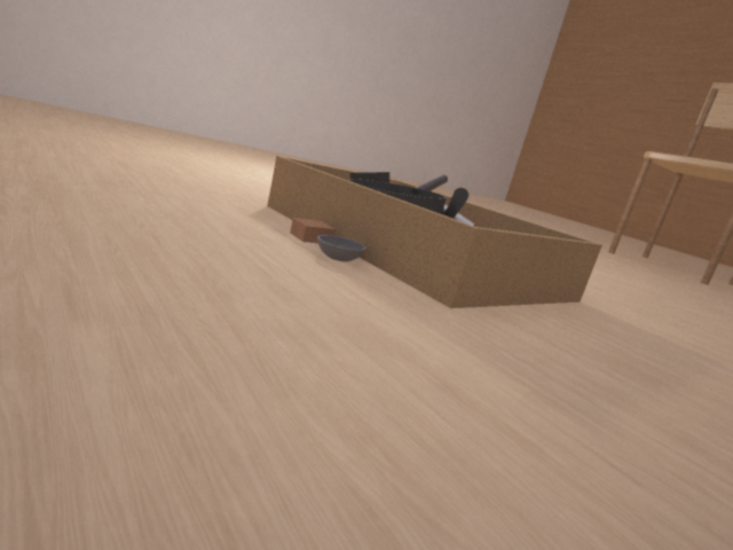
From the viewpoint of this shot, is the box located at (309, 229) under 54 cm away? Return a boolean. False
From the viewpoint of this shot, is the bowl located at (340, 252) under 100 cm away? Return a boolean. True
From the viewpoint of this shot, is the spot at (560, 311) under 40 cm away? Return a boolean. False
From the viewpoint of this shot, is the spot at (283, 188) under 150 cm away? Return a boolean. True
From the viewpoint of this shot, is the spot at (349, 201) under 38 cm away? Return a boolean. False
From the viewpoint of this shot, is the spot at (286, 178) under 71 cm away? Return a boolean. False
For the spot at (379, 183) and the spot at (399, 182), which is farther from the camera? The spot at (399, 182)
